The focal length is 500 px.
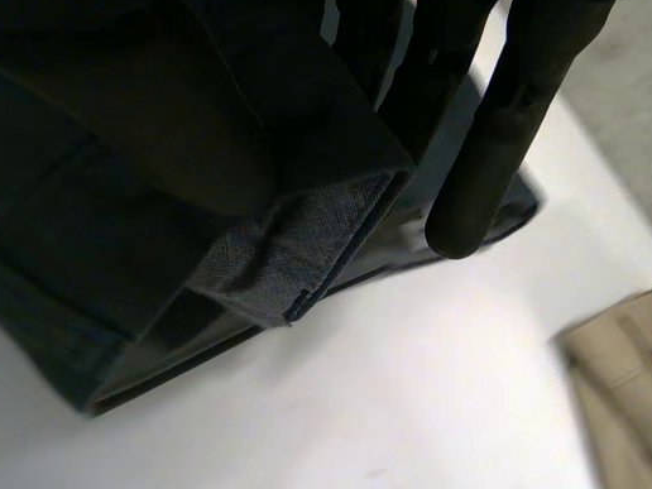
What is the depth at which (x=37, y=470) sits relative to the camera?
5.10 inches

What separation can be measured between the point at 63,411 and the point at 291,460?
3.15 inches

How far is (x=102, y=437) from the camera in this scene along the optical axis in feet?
0.468

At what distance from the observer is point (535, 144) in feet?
1.601

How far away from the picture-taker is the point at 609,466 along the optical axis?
29.0 centimetres

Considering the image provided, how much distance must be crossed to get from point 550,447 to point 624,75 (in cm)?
50.0

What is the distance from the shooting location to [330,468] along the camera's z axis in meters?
0.187

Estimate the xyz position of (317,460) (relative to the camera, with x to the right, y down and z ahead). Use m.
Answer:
(-0.003, 0.081, 0.186)

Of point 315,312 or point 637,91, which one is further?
point 637,91

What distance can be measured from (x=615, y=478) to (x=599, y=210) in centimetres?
31.1

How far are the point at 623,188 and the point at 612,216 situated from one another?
112mm

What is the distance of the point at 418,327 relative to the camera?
256mm

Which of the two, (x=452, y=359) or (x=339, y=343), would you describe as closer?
(x=339, y=343)

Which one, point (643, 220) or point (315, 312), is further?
point (643, 220)

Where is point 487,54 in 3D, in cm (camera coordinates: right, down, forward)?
(16.7, -19.7, 52.3)

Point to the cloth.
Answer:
[56, 196]

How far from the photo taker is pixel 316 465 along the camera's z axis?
0.604 ft

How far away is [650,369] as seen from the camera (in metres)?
0.301
